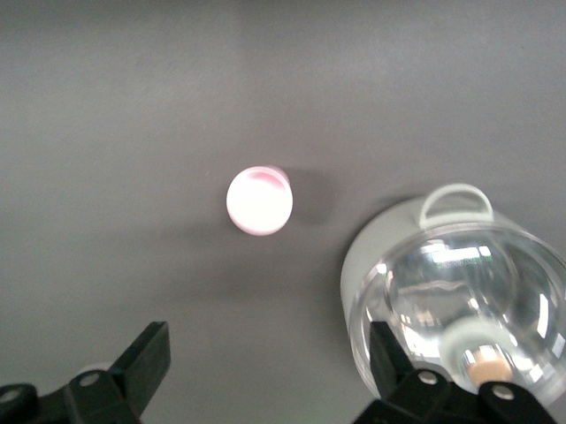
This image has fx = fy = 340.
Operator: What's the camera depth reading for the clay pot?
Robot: I can't answer that: there isn't a clay pot in the photo.
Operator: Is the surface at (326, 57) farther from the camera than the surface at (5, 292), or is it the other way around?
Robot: The surface at (5, 292) is more distant.
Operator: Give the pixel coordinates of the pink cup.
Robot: (259, 200)
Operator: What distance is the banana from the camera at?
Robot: No banana in view, so I can't say.
